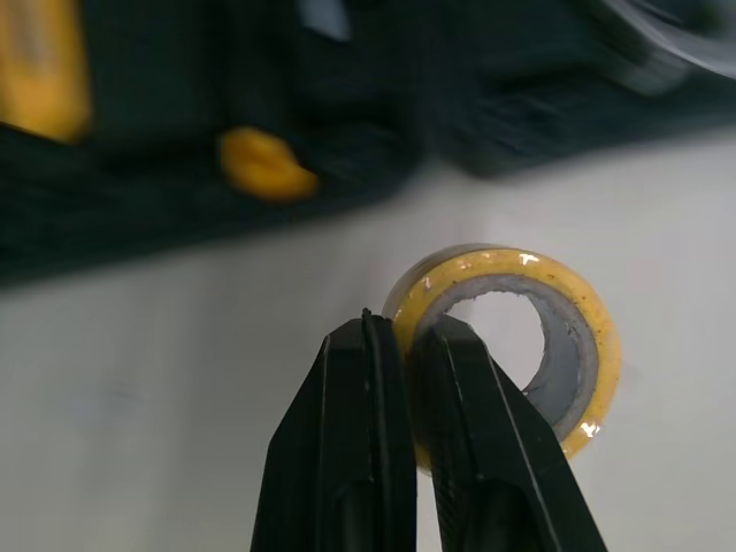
The yellow tape roll located at (581, 346) sits 9.0 centimetres from the camera.
The Euclidean distance from the spot at (510, 441) to the yellow tape roll located at (581, 346) measures 3.8 centimetres.
Looking through the camera, the spot at (411, 376) is about 8.7 centimetres away.
